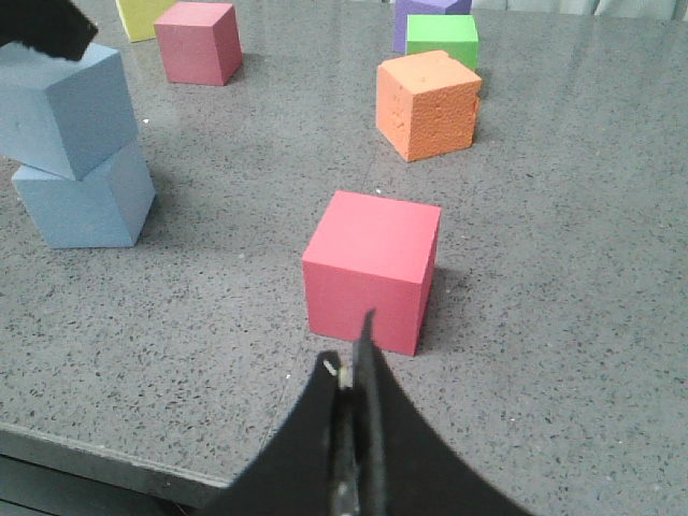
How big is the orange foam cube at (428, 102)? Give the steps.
Real size ≈ 8.6 cm
Opposite edges: (428, 52), (428, 156)
Size in the image = 156 - 52 = 104 px
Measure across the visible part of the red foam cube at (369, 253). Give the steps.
Real size ≈ 8.1 cm
Opposite edges: (352, 340), (381, 198)
Size in the image = √((381 - 352)² + (340 - 198)²) = 145 px
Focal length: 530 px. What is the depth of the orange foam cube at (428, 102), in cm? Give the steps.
Distance = focal length · real size / size in the image = 530 · 8.6 / 104 = 43.8 cm
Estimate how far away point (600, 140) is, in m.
0.45
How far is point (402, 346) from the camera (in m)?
0.29
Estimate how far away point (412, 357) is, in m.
0.29
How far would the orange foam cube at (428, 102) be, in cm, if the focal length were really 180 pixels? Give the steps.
Distance = focal length · real size / size in the image = 180 · 8.6 / 104 = 14.9 cm
